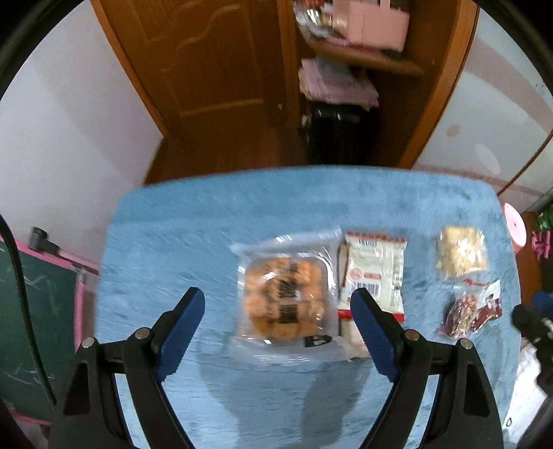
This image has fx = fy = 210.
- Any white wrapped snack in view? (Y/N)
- Y
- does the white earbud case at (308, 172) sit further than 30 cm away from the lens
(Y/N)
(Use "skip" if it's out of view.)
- skip
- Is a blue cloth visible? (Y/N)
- Y
